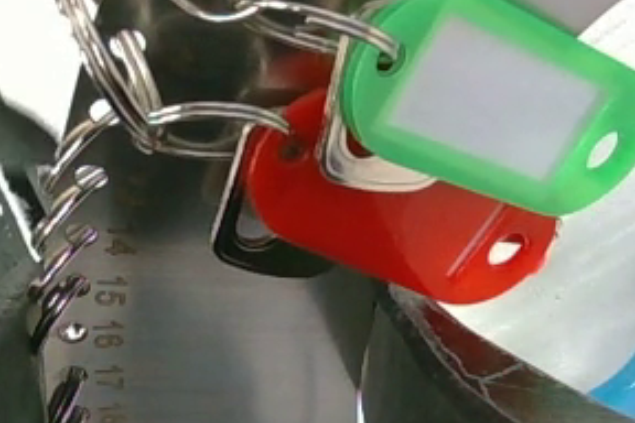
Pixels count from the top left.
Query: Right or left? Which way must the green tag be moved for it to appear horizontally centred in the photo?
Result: left
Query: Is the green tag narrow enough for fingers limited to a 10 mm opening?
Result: no
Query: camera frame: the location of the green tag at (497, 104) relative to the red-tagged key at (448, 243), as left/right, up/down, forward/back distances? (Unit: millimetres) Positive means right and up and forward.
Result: (3, 18, -12)
